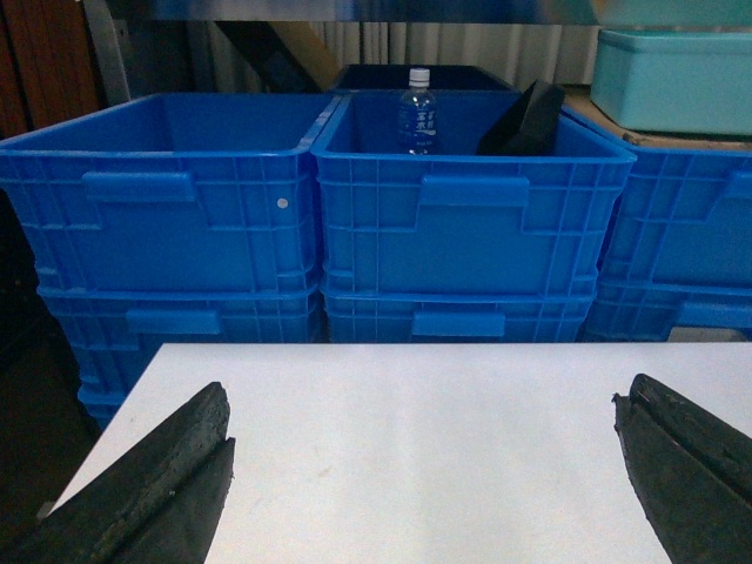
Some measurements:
How far must the end effector move forward until its tips are level with the blue crate @ (452, 222)? Answer: 37.7 centimetres
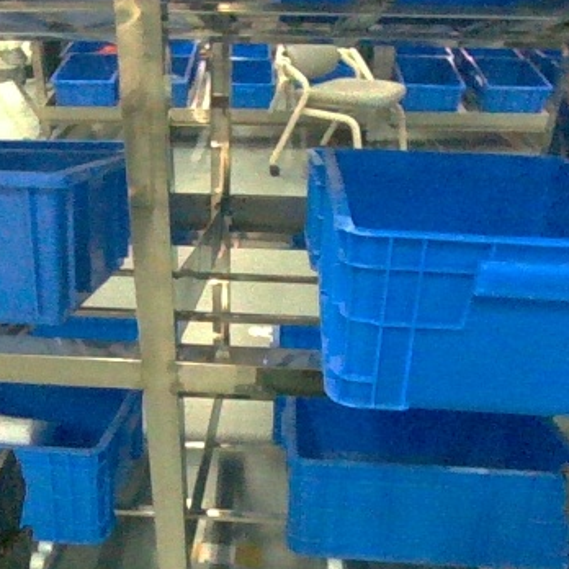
How far must the end effector move forward until its tips are level with the blue crate @ (492, 283)? Answer: 37.7 centimetres
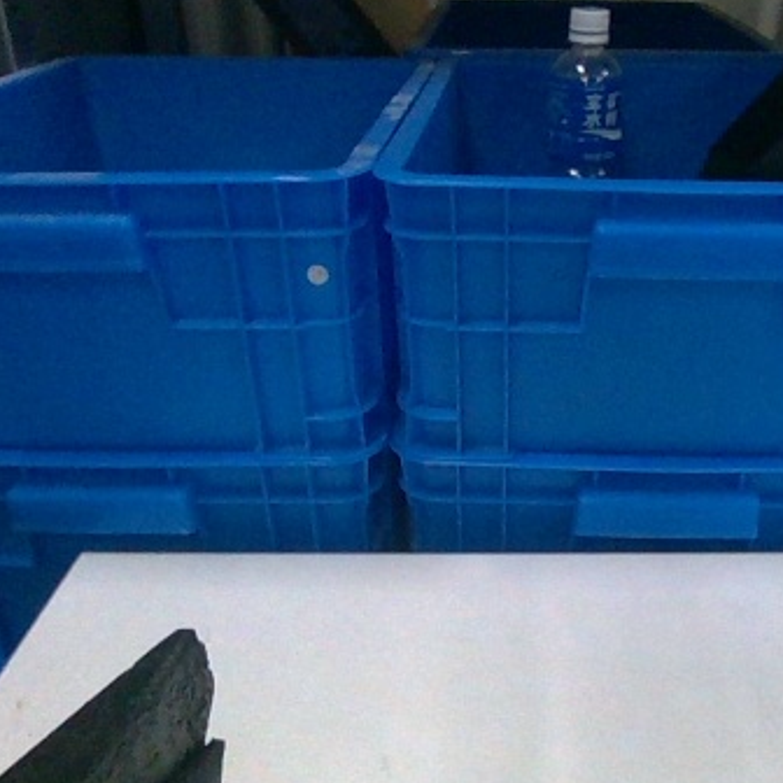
How far must the end effector move forward until its tips are level with the blue crate @ (87, 255)? Answer: 36.1 centimetres
